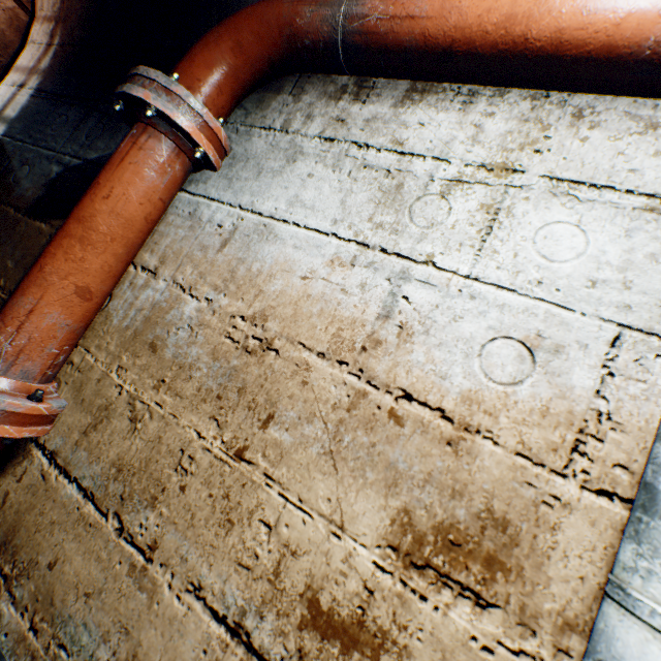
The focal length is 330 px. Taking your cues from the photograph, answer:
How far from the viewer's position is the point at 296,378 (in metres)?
0.88

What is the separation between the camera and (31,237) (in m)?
1.45

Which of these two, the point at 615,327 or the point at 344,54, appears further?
the point at 344,54

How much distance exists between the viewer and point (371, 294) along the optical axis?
35.1 inches

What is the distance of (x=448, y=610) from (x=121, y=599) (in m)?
0.78

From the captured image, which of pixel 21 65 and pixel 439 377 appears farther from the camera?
pixel 21 65

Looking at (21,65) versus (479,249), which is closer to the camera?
(479,249)

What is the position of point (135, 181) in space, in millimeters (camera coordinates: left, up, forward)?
(633, 486, 1075)

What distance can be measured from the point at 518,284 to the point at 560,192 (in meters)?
0.27

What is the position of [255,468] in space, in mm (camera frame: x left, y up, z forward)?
(188, -346, 830)

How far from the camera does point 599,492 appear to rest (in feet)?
2.05

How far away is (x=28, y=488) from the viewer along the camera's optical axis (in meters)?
1.01

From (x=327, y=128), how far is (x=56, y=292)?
3.34 feet

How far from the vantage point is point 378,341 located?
84 cm

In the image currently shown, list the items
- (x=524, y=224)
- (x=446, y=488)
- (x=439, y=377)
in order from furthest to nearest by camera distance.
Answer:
(x=524, y=224), (x=439, y=377), (x=446, y=488)

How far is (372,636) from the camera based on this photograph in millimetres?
653

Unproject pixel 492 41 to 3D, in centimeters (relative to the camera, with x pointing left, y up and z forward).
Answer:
(-42, 74, 85)

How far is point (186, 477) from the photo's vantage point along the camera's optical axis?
88cm

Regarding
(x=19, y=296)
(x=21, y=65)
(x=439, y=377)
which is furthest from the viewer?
(x=21, y=65)

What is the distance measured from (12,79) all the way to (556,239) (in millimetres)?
3149

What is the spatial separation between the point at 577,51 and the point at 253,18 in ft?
3.26

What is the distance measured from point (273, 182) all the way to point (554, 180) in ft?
2.72

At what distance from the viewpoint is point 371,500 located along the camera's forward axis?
731 millimetres
